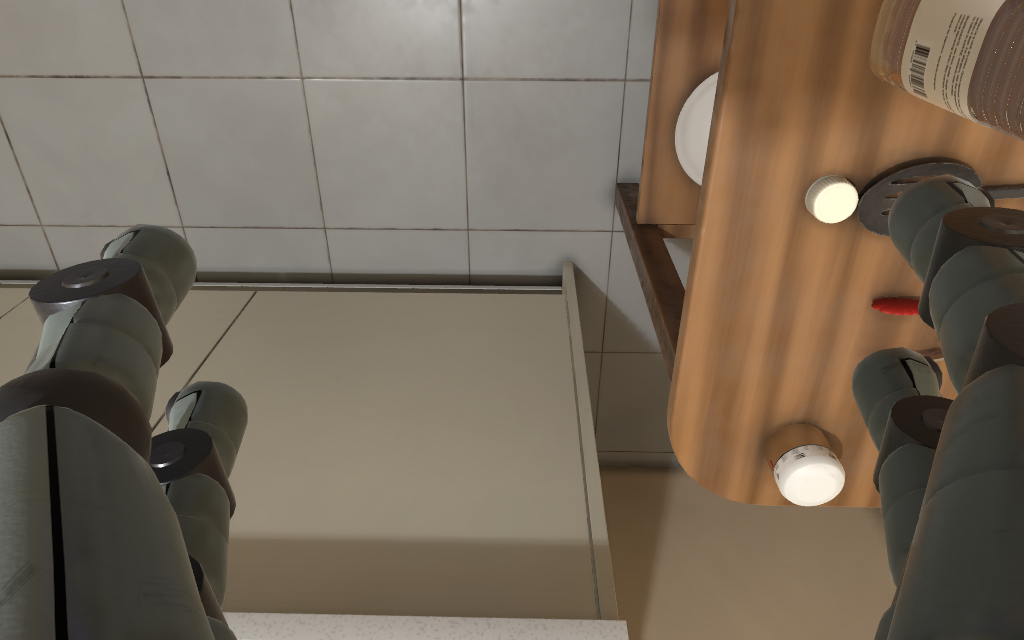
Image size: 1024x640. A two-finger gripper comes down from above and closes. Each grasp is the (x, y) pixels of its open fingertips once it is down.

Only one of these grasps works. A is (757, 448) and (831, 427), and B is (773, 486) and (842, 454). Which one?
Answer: B

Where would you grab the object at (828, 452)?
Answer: [[763, 478], [844, 447]]

